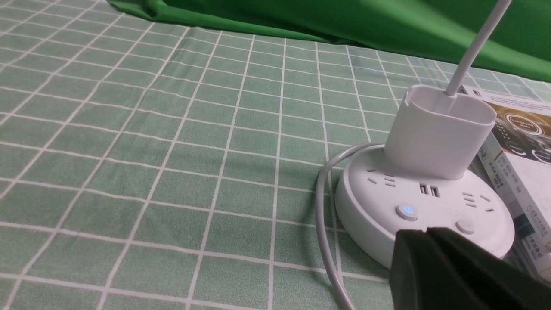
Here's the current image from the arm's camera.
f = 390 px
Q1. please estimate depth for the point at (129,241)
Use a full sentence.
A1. The range from the camera to the point at (129,241) is 27.6 centimeters.

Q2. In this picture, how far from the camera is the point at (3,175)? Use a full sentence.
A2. The estimated depth of the point at (3,175) from the camera is 30.8 centimeters.

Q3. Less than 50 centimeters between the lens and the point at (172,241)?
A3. yes

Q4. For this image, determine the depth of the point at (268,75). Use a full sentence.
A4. The point at (268,75) appears at a camera distance of 51.2 centimeters.

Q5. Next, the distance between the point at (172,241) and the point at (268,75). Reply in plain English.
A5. Straight-line distance, the point at (172,241) to the point at (268,75): 29.5 centimeters.

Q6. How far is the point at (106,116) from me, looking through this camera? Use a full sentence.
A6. The depth of the point at (106,116) is 39.0 centimeters.

